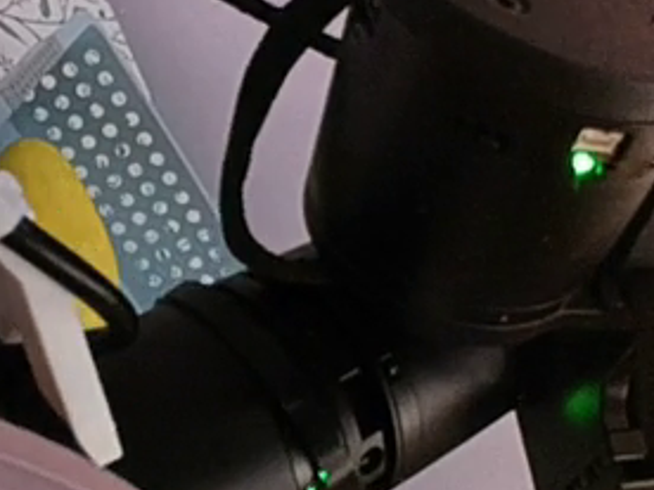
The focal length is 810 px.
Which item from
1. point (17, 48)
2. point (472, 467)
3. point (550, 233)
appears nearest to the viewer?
point (550, 233)

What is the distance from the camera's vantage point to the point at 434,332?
0.149 meters

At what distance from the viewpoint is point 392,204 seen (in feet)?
0.415

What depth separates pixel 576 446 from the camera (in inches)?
6.62

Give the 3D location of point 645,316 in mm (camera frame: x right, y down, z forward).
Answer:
(66, 14, 158)

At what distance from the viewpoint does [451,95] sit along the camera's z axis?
0.108 meters

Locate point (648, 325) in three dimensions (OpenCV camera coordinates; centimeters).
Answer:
(6.7, 1.6, 15.8)

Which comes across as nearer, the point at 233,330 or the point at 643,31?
the point at 643,31

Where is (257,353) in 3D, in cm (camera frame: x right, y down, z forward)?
(-1.2, 1.9, 14.3)

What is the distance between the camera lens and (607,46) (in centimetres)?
10.3

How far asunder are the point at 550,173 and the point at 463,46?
0.077 feet

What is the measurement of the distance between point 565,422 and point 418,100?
0.309 feet

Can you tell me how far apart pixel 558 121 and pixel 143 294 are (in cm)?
45.0

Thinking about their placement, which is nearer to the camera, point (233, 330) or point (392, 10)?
point (392, 10)

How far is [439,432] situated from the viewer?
160 millimetres

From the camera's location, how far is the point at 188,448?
5.13 inches

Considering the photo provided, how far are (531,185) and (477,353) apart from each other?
0.181 feet

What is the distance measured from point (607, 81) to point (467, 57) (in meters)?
0.019

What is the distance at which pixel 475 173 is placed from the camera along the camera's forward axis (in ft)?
0.379

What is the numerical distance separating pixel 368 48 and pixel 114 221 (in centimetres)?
40.5

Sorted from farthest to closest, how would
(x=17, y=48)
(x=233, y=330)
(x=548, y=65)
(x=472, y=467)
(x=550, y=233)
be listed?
(x=472, y=467) > (x=17, y=48) > (x=233, y=330) > (x=550, y=233) > (x=548, y=65)

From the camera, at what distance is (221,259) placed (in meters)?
0.514

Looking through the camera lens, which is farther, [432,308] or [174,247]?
[174,247]
